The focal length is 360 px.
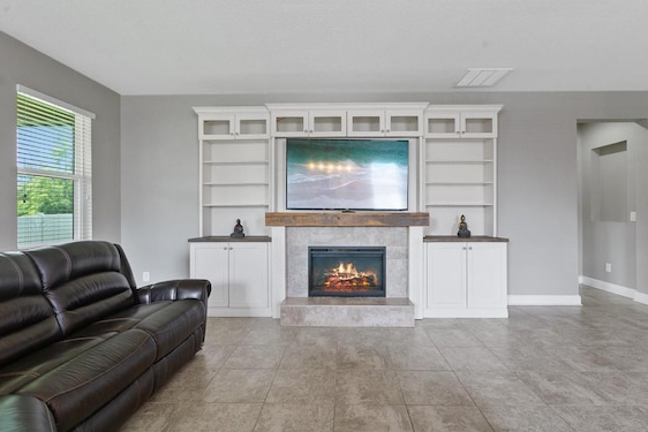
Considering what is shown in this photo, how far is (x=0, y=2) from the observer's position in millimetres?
2764

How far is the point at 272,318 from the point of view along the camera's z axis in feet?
13.7

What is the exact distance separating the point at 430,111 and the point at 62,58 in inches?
159

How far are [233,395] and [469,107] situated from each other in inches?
155

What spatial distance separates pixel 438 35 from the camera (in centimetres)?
314

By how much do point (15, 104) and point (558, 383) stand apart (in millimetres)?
4978

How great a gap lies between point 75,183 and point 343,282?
10.7ft

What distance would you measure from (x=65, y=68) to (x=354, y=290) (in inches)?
157

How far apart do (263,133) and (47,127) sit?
227 centimetres

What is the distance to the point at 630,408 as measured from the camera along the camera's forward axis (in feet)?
6.99

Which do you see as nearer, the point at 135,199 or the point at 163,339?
the point at 163,339

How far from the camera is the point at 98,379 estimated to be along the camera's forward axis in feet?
5.70

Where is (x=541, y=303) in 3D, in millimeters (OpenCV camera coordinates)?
(2792, 1123, 4566)

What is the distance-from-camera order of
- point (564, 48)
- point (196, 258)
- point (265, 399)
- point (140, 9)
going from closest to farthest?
point (265, 399), point (140, 9), point (564, 48), point (196, 258)

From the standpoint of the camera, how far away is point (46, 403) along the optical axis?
4.85 feet

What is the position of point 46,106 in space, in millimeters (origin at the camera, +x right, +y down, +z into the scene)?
(-2805, -1112, 3754)

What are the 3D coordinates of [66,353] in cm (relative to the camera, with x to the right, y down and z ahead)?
(-133, 71, 193)

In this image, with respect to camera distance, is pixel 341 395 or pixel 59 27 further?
pixel 59 27

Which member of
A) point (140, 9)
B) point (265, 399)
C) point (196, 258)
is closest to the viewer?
point (265, 399)

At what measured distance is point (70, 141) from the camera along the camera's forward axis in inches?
162

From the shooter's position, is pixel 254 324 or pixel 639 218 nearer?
pixel 254 324

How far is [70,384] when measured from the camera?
162 centimetres

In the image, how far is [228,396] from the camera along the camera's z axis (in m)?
2.36
